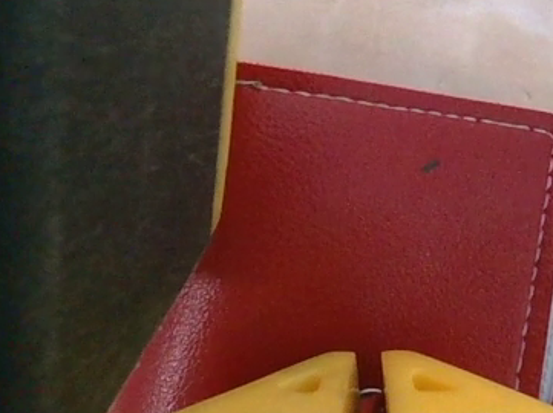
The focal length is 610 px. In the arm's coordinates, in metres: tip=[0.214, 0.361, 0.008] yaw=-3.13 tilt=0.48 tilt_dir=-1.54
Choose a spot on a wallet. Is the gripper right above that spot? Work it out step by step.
Wallet: pixel (399, 217)
Going straight down, the gripper lands at: (367, 358)
Offset right in the image ≈ 0.005 m
Offset up in the image ≈ 0.026 m
Image right, in the arm's axes = (cos(yaw), sin(yaw)) = (cos(-3.13), sin(-3.13)) = (-1.000, -0.012)
Image up, in the arm's axes = (-sin(yaw), cos(yaw)) = (0.012, -1.000)
Move = offset right · image right + offset up · image up = 0.005 · (-1.000, -0.012) + 0.026 · (0.012, -1.000) = (-0.005, -0.026) m
Target = tip + move = (0.214, 0.361) + (-0.005, -0.026) = (0.209, 0.335) m
Length of the move = √((-0.005)² + (-0.026)²) = 0.026 m
Lined up (within 0.02 m)? 0.026 ≥ 0.02, so no
